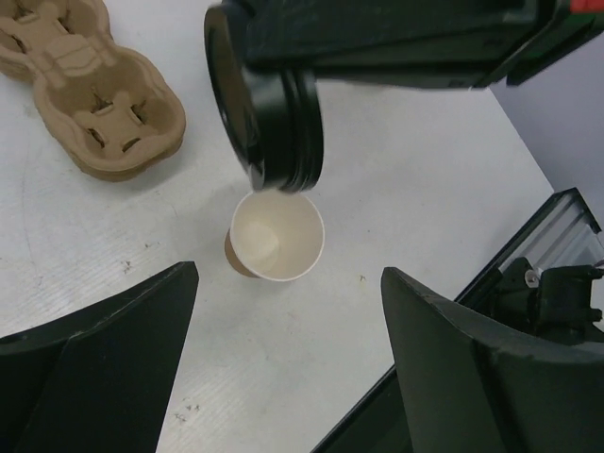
Operator: Forward gap along the approach axis between gripper tips and the cup at (276,236), in inches? Leave out the unit.
Robot: 7.1
Operator: The cup at (276,236) left of the gripper?
Robot: Yes
